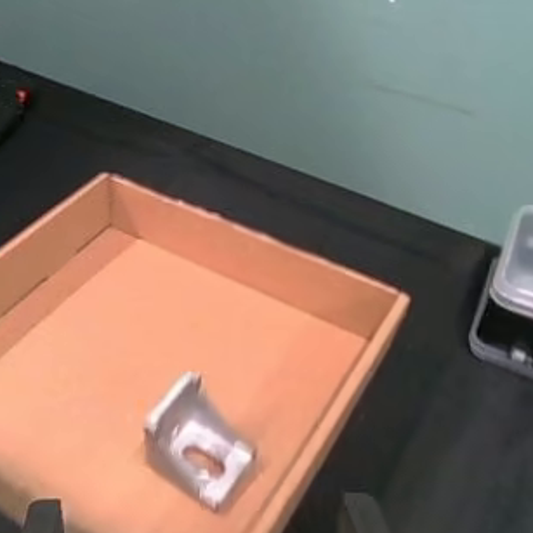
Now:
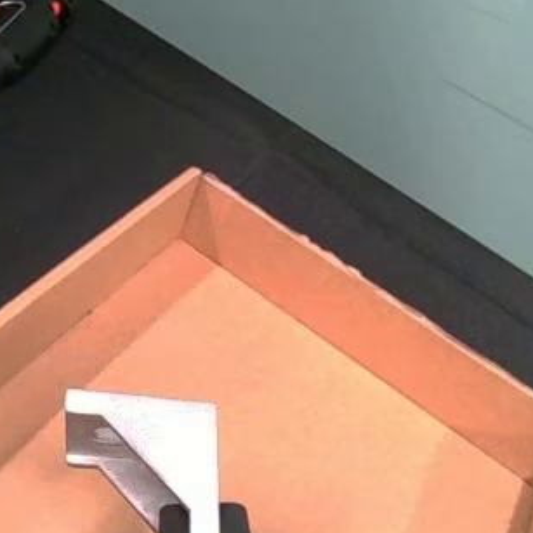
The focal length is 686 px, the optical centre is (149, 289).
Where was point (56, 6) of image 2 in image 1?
[22, 94]
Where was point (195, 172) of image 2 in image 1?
[103, 175]
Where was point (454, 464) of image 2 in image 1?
[311, 335]
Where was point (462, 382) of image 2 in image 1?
[303, 276]
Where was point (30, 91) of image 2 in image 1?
[6, 153]
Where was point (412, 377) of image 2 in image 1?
[275, 283]
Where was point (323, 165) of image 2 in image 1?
[227, 161]
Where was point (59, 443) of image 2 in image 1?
[25, 354]
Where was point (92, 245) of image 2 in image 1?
[32, 229]
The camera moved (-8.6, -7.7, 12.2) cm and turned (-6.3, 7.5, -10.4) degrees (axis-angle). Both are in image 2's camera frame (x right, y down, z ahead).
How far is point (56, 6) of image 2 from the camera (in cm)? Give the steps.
In image 1: (22, 94)
Lens distortion: small
With the camera's turn undone = (22, 94) rotated by (6.3, -7.5, 10.4) degrees = (-33, -28)
Shift in x = -33 - 56 = -89 px
Pixels from centre = -33 - 149 = -182 px
Depth = (focal length · move right - pixels from centre · move ahead) / shift = (686 · (-8.6) - (-182) · 12.2) / (-89) = (-5899.6 - (-2220.4)) / (-89) = -3679.2 / (-89) = 41.3 cm
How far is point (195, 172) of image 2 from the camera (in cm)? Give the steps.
In image 1: (103, 175)
Lens distortion: small
With the camera's turn undone = (103, 175) rotated by (6.3, -7.5, 10.4) degrees = (39, 78)
Shift in x = 39 - 195 = -156 px
Pixels from centre = 39 - 149 = -110 px
Depth = (focal length · move right - pixels from centre · move ahead) / shift = (686 · (-8.6) - (-110) · 12.2) / (-156) = (-5899.6 - (-1342)) / (-156) = -4557.6 / (-156) = 29.2 cm
